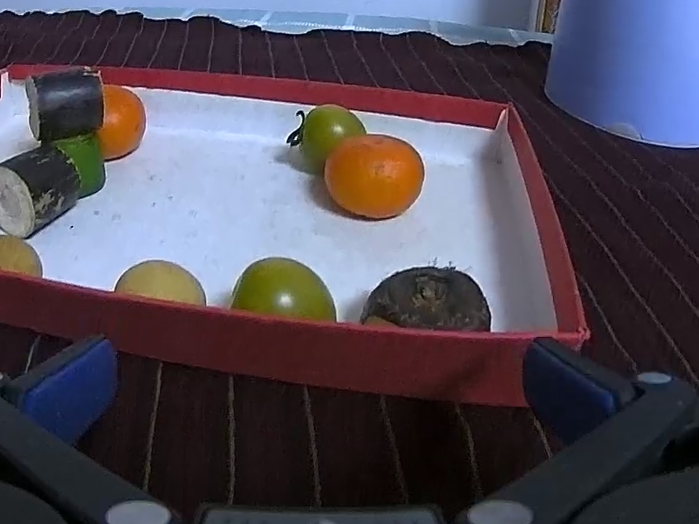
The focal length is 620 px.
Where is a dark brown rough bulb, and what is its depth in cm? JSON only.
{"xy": [426, 299], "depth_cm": 19.6}
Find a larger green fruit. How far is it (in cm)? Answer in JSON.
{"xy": [283, 290], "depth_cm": 18.8}
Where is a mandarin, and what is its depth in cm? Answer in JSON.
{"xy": [120, 121], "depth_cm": 31.3}
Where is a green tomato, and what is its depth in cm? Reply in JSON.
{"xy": [331, 135], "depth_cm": 29.9}
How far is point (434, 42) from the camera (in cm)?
55.3
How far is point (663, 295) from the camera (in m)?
0.24
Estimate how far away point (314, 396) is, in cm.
18.9
